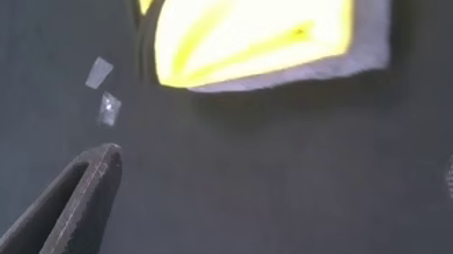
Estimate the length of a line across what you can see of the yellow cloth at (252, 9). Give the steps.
Real size ≈ 12.2 cm
Edge pixels: (162, 9), (352, 9)
Apparent size = 352 − 162 = 190 px
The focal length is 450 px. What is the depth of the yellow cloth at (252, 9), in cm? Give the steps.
Distance from the camera = focal length × real size ÷ apparent size = 450 × 12.2 ÷ 190 = 28.9 cm
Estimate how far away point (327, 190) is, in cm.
33.5
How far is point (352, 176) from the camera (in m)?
0.329
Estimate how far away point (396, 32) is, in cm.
32.5
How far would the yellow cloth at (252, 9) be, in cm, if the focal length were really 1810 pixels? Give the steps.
Distance from the camera = focal length × real size ÷ apparent size = 1810 × 12.2 ÷ 190 = 116.2 cm
